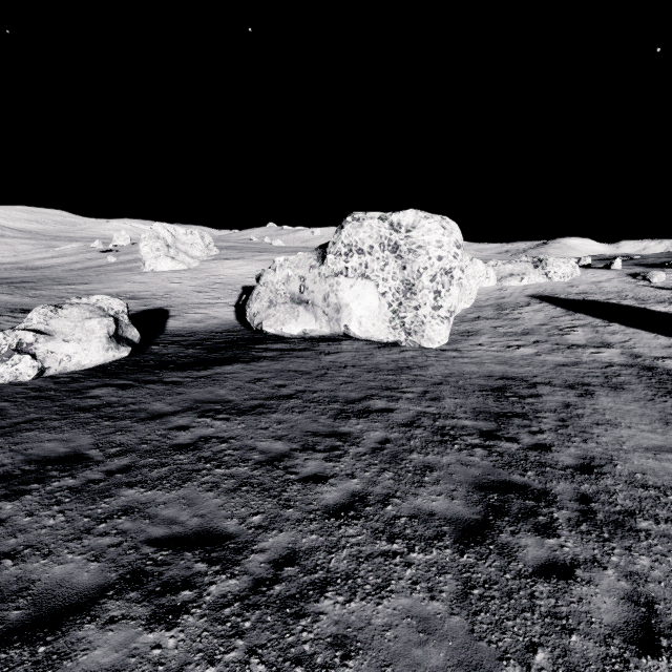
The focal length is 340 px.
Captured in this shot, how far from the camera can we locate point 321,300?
19.0 meters

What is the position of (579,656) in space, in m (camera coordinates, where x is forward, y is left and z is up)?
(3.79, -2.74, -3.62)

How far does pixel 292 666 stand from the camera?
3.55m

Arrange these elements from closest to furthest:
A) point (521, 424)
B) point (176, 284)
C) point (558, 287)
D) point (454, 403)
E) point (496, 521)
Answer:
point (496, 521)
point (521, 424)
point (454, 403)
point (558, 287)
point (176, 284)

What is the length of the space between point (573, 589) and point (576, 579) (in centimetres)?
23

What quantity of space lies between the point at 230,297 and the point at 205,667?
3987 cm

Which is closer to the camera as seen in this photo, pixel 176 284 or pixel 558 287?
pixel 558 287

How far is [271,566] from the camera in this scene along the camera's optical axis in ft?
15.5

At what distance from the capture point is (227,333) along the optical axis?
974 inches

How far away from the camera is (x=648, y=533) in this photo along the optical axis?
573 cm

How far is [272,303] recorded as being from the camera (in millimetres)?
21594

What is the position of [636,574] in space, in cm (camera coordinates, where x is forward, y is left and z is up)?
(490, -439, -349)

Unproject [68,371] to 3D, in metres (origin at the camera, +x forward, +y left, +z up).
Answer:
(13.07, 10.39, -1.37)

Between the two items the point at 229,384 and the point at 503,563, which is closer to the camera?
the point at 503,563

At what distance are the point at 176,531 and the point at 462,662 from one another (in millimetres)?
4214

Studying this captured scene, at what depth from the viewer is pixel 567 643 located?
155 inches

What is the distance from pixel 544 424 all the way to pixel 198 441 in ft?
31.2

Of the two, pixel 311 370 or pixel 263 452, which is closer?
pixel 263 452

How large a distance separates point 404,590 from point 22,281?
57.9m

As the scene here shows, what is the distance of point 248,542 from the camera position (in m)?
5.13

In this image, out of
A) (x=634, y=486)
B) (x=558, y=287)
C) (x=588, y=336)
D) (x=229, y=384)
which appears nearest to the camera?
(x=634, y=486)

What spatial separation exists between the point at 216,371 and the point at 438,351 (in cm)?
1121

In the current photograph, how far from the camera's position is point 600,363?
1598 centimetres
